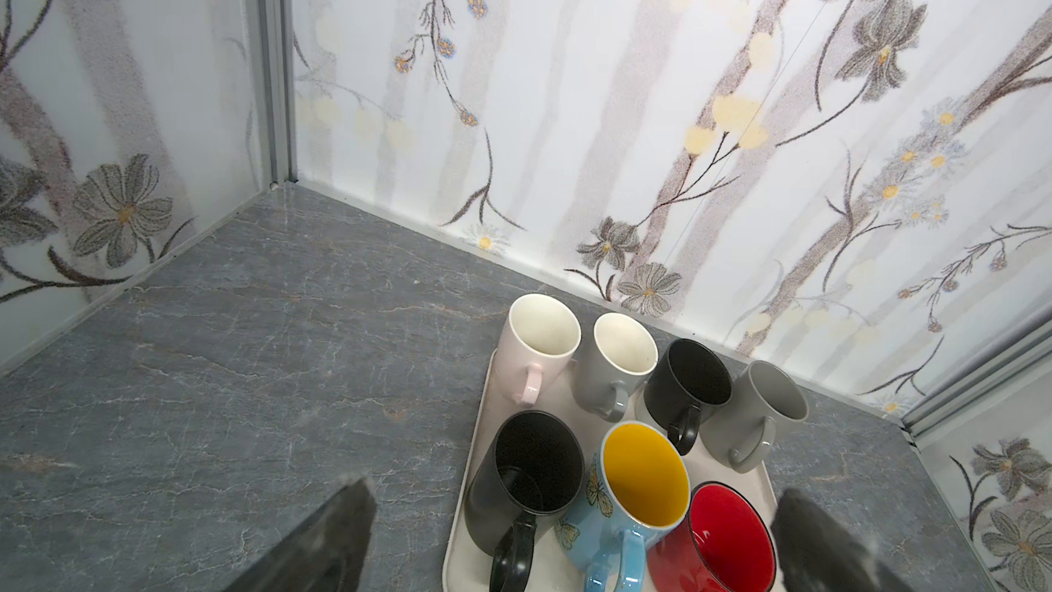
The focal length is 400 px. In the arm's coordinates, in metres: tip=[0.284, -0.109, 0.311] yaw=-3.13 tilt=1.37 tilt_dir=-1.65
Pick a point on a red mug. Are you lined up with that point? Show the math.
Red mug: at (709, 574)
Going straight down, the gripper lands: below the image
Gap right in the image ≈ 0.214 m
Gap up in the image ≈ 0.066 m
Image right, in the arm's axes = (cos(yaw), sin(yaw)) = (cos(-3.13), sin(-3.13)) = (-1.000, -0.012)
Image up, in the arm's axes = (-sin(yaw), cos(yaw)) = (0.012, -1.000)
Move = gap right × image right + gap up × image up = 0.214 × (-1.000, -0.012) + 0.066 × (0.012, -1.000) = (-0.213, -0.069) m
New position = tip + move = (0.284, -0.109) + (-0.213, -0.069) = (0.071, -0.178) m
Length of the move = √((-0.213)² + (-0.069)²) = 0.224 m
Lined up (within 0.02 m)? 0.224 ≥ 0.02, so no
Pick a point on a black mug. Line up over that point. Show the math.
Black mug: at (676, 386)
Going straight down, the gripper lands: below the image
Gap right in the image ≈ 0.214 m
Gap up in the image ≈ 0.227 m
Image right, in the arm's axes = (cos(yaw), sin(yaw)) = (cos(-3.13), sin(-3.13)) = (-1.000, -0.012)
Image up, in the arm's axes = (-sin(yaw), cos(yaw)) = (0.012, -1.000)
Move = gap right × image right + gap up × image up = 0.214 × (-1.000, -0.012) + 0.227 × (0.012, -1.000) = (-0.211, -0.230) m
New position = tip + move = (0.284, -0.109) + (-0.211, -0.230) = (0.073, -0.339) m
Length of the move = √((-0.211)² + (-0.230)²) = 0.312 m
Lined up before moving (within 0.02 m)? 0.312 ≥ 0.02, so no
